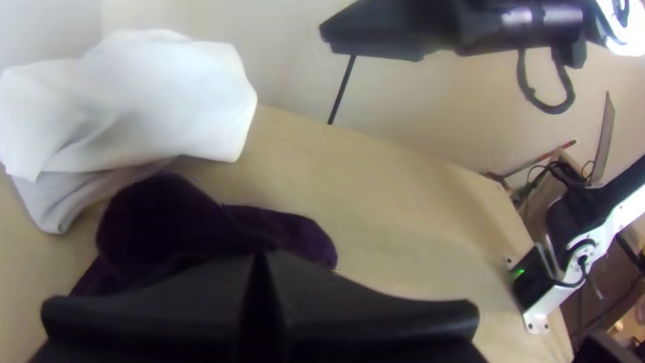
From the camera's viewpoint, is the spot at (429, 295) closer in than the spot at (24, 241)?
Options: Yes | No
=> No
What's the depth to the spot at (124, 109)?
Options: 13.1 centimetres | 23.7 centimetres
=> 23.7 centimetres
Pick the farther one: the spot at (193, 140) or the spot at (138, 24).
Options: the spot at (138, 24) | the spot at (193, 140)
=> the spot at (138, 24)
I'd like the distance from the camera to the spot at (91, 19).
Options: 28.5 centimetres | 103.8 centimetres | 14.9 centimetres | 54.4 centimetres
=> 54.4 centimetres
